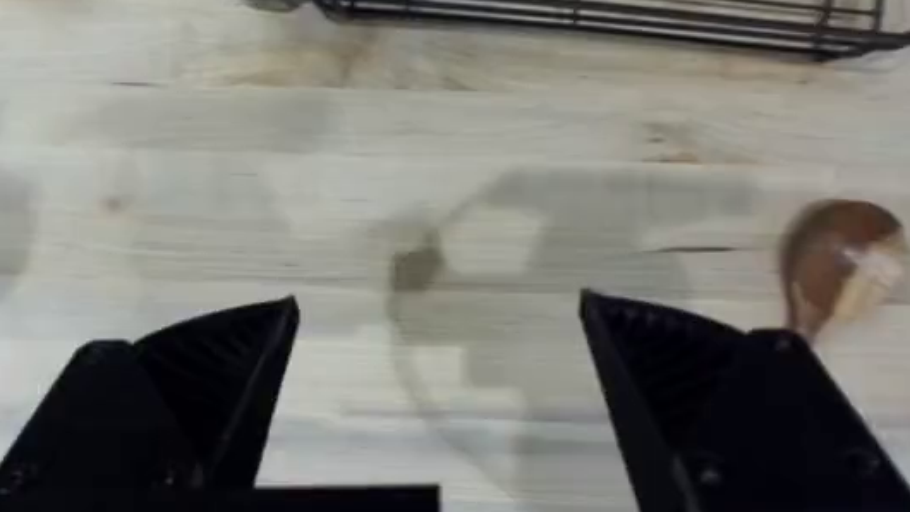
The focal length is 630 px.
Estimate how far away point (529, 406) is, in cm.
43.3
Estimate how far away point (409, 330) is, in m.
0.435
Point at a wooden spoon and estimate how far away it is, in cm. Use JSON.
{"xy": [843, 244], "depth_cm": 39.8}
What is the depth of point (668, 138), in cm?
42.4
